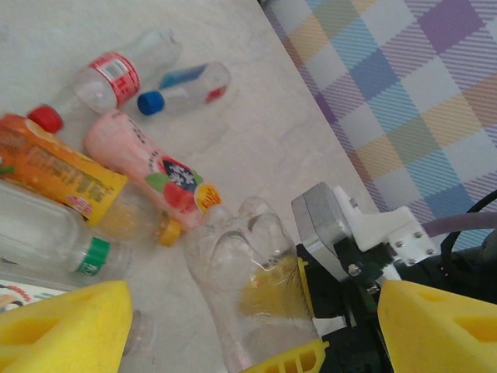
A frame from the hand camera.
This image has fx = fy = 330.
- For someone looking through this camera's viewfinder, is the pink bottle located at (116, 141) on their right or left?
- left
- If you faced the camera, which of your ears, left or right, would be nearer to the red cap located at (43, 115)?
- right
